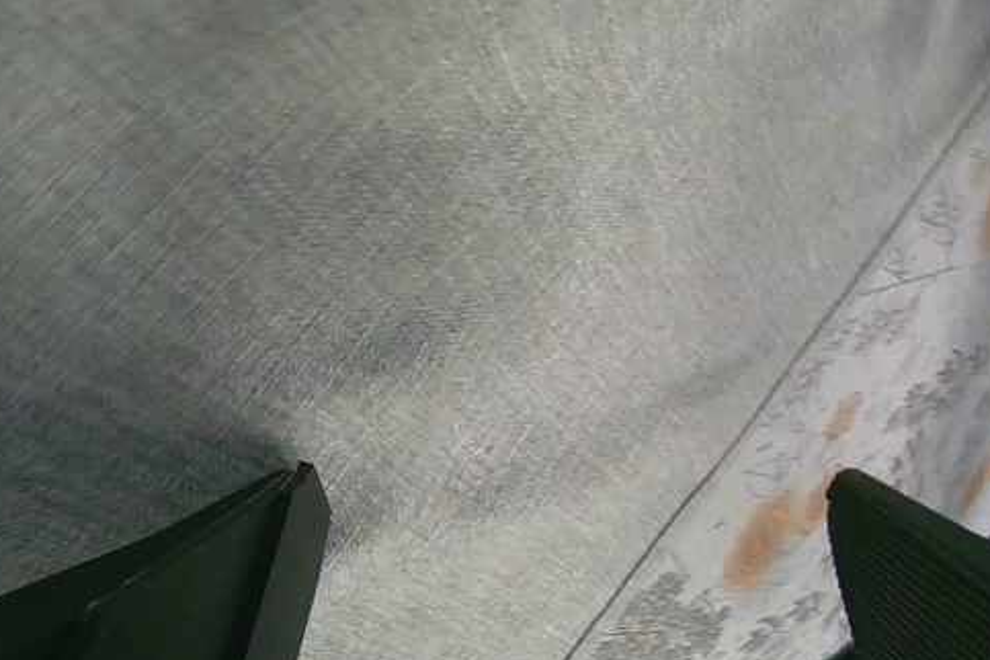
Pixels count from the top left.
TCP to the cloth seen at [386, 173] along tool axis - 3 cm
